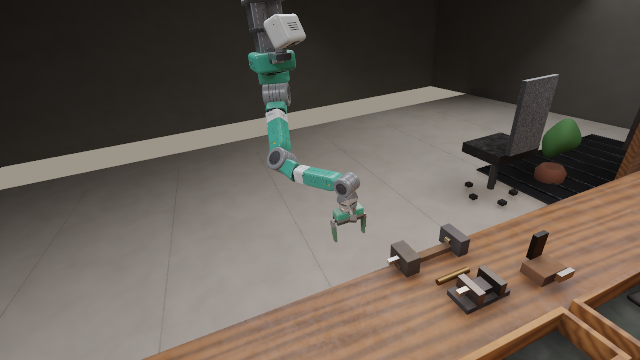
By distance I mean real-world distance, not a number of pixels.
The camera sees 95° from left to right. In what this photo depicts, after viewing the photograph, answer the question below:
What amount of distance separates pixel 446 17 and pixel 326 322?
25.350 feet

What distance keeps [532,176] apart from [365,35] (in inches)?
189.58

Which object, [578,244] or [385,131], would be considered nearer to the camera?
[578,244]

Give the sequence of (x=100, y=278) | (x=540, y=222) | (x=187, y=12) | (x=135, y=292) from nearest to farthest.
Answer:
(x=540, y=222) < (x=135, y=292) < (x=100, y=278) < (x=187, y=12)

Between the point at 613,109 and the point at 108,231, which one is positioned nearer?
the point at 108,231

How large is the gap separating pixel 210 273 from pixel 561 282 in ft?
7.566

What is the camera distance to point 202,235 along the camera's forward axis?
2.923 metres

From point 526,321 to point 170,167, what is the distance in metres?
4.687

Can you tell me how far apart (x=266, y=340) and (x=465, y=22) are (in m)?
7.448

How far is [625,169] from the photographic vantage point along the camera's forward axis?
2.542 metres

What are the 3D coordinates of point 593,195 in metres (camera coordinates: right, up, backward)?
(1.468, -0.083, -1.570)

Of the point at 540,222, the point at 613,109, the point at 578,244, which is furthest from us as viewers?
the point at 613,109

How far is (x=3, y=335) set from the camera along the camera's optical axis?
6.868 ft

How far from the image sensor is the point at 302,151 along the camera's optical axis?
4614mm

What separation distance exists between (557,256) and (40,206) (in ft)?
17.242

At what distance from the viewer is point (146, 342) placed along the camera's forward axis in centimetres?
194.5

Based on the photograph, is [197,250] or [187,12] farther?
[187,12]

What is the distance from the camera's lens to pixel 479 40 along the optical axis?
614.3 centimetres

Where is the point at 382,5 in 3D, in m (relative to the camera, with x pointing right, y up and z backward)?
(1.380, 3.854, -6.460)

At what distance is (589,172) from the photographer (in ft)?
10.696

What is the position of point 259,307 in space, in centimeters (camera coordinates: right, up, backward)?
(-43.6, -92.0, -211.0)

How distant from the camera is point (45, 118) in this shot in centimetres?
514.6

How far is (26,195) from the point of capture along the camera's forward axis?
409.6 cm
